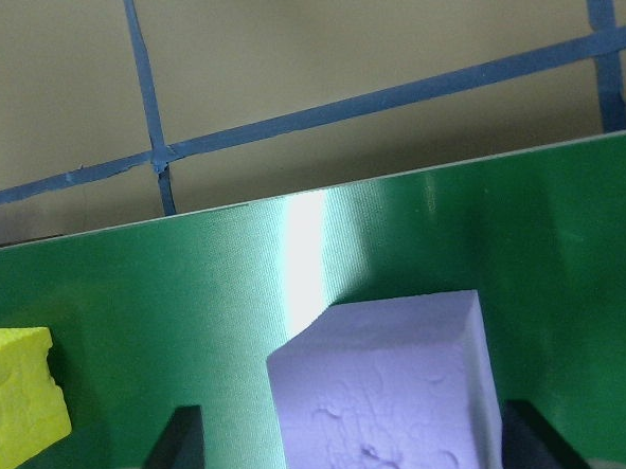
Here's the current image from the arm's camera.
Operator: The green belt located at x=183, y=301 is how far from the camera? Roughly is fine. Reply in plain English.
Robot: The range from the camera to the green belt located at x=183, y=301 is 9 in.
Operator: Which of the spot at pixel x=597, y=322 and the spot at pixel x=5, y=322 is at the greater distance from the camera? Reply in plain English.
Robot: Comparing the spot at pixel x=597, y=322 with the spot at pixel x=5, y=322, the object at greater depth is the spot at pixel x=5, y=322.
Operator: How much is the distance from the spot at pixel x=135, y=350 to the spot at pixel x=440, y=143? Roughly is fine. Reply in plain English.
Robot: As the crow flies, the spot at pixel x=135, y=350 to the spot at pixel x=440, y=143 is 7 in.
